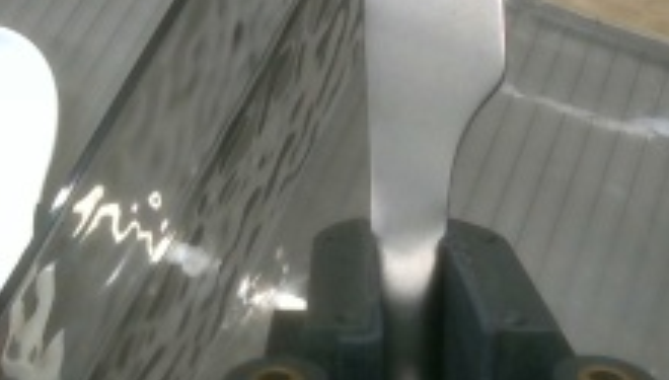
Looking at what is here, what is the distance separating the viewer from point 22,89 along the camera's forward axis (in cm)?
23.4

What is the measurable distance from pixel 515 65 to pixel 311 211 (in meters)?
0.098

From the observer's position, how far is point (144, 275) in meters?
0.150

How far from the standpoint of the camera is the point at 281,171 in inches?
8.60

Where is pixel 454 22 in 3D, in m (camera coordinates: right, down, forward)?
(0.015, -0.021, 0.085)

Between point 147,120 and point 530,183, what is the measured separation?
135 mm

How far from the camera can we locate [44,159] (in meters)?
0.229

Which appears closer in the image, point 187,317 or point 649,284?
point 187,317

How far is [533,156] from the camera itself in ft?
0.794

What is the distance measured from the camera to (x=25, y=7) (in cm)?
27.1

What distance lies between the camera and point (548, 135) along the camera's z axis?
9.66 inches

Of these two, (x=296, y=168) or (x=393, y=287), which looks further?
(x=296, y=168)

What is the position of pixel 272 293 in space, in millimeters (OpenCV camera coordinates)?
(-21, 35, 223)

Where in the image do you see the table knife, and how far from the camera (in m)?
(433, 62), 0.085 m

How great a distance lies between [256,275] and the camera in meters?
0.224

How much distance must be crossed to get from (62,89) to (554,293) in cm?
19.6

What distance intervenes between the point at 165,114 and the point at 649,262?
0.167 m

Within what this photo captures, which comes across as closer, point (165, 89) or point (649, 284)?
point (165, 89)
